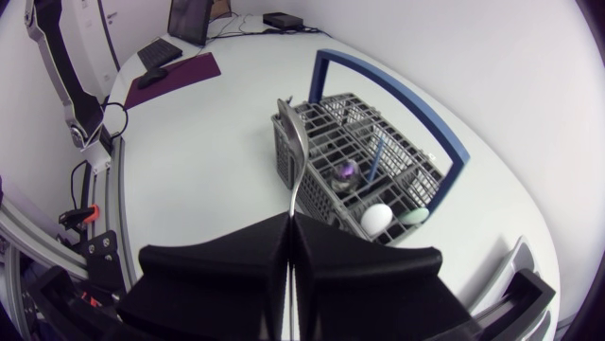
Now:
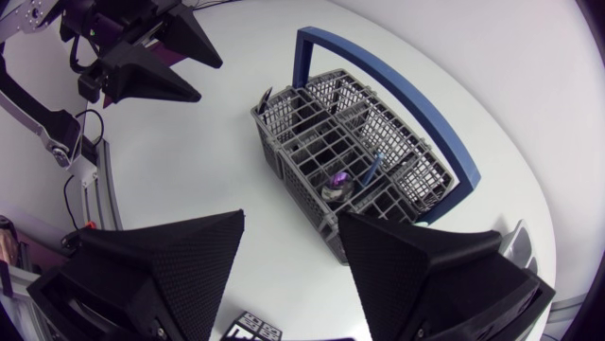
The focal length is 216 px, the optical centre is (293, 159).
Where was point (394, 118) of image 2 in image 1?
[395, 133]
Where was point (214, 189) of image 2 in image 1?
[224, 192]
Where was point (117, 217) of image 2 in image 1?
[123, 206]
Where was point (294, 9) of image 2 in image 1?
[309, 46]
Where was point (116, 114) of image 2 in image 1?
[138, 116]
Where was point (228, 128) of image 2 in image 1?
[243, 140]
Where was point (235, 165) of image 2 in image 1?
[247, 172]
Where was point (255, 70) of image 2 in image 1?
[271, 95]
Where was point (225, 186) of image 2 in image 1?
[235, 190]
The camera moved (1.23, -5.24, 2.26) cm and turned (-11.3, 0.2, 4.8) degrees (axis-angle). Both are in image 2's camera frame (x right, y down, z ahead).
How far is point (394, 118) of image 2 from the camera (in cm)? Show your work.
Match in image 1: (395, 133)
Lens distortion: too large to triangulate
Depth ~ 23.8 cm
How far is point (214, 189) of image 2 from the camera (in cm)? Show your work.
Match in image 1: (224, 192)
Lens distortion: small
Without the rotation = (224, 192) rotated by (11.3, -0.2, -4.8) degrees = (225, 155)
Shift in y = 155 - 189 = -34 px
Pixels from centre = 155 - 159 = -4 px
Depth = (focal length * move down - pixels from centre * move ahead) / shift = (216 * (-5.24) - (-4) * 2.26) / (-34) = (-1131.84 - (-9.04)) / (-34) = -1122.8 / (-34) = 33.0 cm
